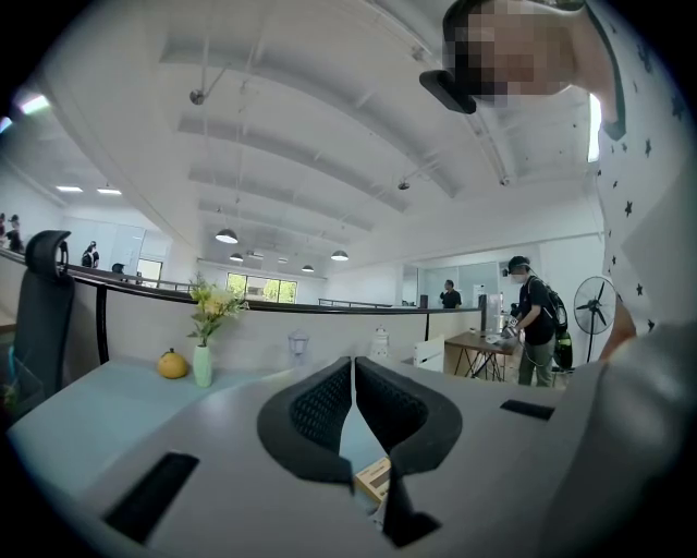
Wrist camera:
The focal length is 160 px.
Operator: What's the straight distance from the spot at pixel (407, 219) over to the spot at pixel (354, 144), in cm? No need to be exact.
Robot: Around 262 cm
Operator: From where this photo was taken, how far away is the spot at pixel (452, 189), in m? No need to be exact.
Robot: Around 3.08 m
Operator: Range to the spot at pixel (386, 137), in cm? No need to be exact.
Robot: Around 201 cm
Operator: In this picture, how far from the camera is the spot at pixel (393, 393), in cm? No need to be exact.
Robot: Around 7 cm
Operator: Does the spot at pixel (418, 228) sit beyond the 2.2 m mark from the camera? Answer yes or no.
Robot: Yes
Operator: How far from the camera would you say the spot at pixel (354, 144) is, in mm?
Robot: Around 2393 mm
